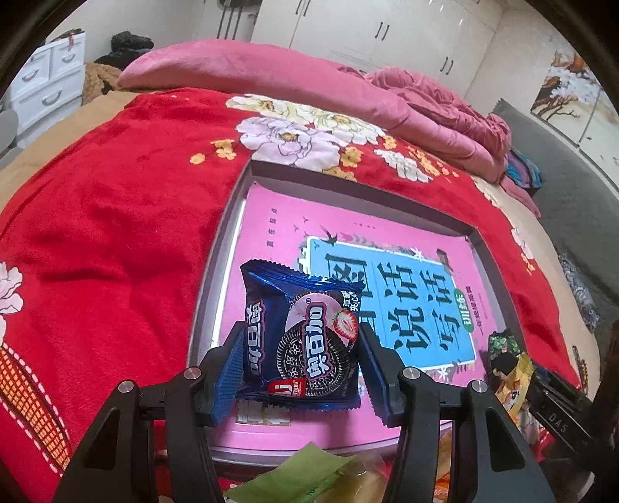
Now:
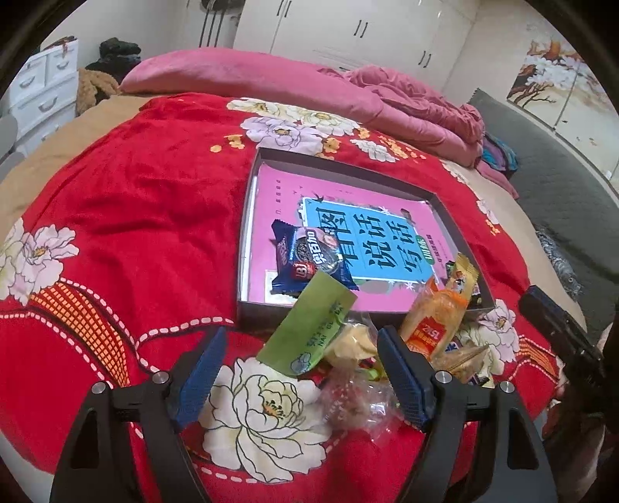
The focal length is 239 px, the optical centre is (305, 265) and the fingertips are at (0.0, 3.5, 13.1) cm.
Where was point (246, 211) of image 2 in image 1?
[213, 264]
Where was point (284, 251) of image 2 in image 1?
[260, 356]
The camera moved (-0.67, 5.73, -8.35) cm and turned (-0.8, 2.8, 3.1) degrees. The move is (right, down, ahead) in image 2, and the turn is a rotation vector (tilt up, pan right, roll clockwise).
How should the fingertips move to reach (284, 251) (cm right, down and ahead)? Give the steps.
In image 1: (260, 356)
Lens distortion: small
With the camera's turn undone = (260, 356) rotated by (0.8, -2.8, -3.1) degrees = (253, 356)
Parallax in y = 356 - 251 = 105 px
Pixels from centre = 356 - 265 = 91 px
Depth = (focal length · move down - pixels from centre · move ahead) / parallax = (239 · 5.73 - 91 · (-8.35)) / 105 = (1369.47 - (-759.85)) / 105 = 2129.32 / 105 = 20.3 cm
Right of the camera = (x - centre x) · depth / focal length = (284 - 305) · 20.3 / 239 = -1.8 cm
Down from the camera = (y - centre y) · depth / focal length = (251 - 265) · 20.3 / 239 = -1.2 cm
From the fingertips = (right, down, depth) - fingertips = (-1.8, -1.2, 20.3) - (0.0, 3.5, 13.1) = (-1.8, -4.7, 7.2) cm
Would the fingertips close on that exact spot? no
